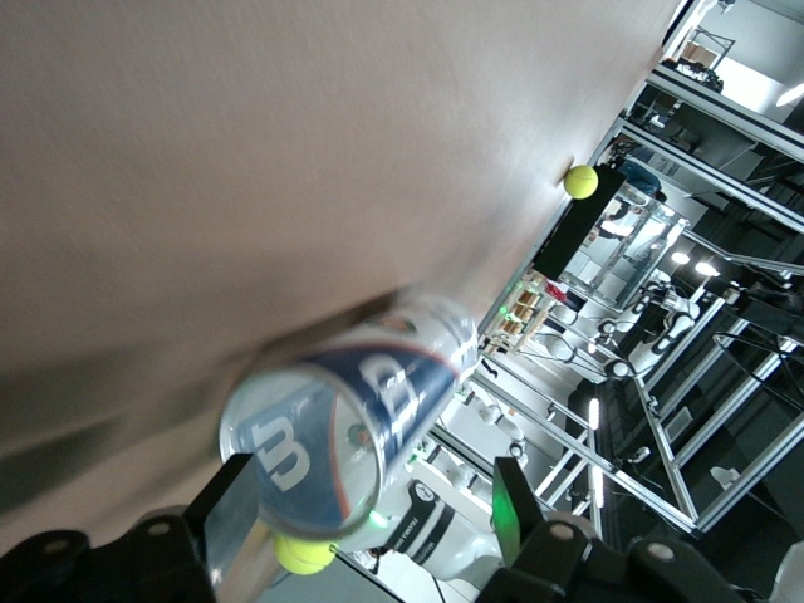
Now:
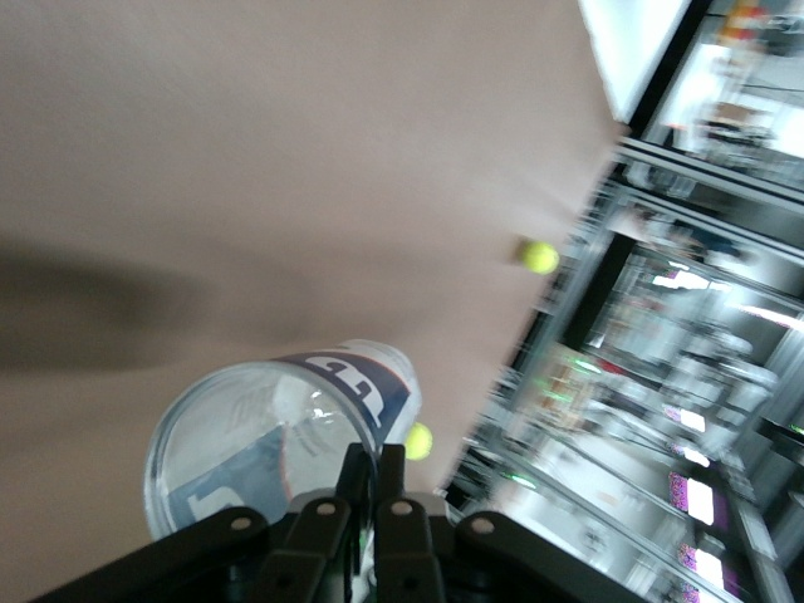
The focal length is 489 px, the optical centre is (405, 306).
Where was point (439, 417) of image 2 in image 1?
hidden
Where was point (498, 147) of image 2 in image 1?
[617, 57]
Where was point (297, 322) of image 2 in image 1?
[468, 236]
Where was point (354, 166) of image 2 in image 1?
[573, 57]
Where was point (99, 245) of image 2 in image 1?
[444, 121]
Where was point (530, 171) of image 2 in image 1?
[610, 89]
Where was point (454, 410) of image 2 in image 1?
hidden
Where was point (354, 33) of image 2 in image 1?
out of view
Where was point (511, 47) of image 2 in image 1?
out of view
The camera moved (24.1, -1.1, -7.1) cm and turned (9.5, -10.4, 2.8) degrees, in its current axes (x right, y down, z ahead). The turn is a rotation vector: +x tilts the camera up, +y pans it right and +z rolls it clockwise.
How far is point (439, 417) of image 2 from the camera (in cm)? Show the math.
Same point in image 1: hidden, so can't triangulate
Depth ≈ 106.6 cm
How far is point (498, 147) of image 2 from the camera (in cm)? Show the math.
Same point in image 1: (617, 57)
Lens distortion: small
Corrected for the turn = (617, 57) rotated by (-9.5, 10.4, -2.8) degrees = (701, 122)
Shift in x = 701 - 498 = 203 px
Pixels from centre = 701 - 405 = 296 px
Depth = (focal length · move right - pixels from centre · move ahead) / shift = (489 · 24.1 - 296 · (-7.1)) / 203 = (11784.9 - (-2101.6)) / 203 = 13886.5 / 203 = 68.4 cm
